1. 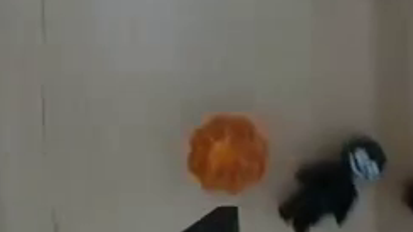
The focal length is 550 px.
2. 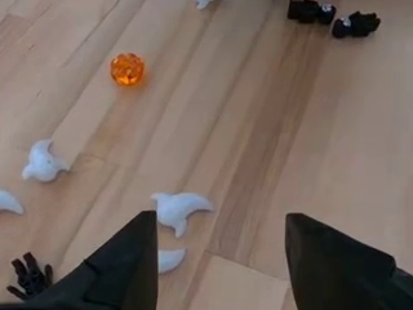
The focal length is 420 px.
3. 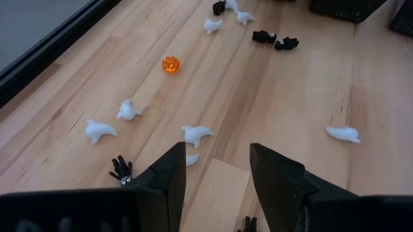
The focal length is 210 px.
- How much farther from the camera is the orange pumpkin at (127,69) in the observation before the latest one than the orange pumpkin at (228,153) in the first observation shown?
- 121 mm.
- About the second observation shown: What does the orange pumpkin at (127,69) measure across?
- Around 22 mm.
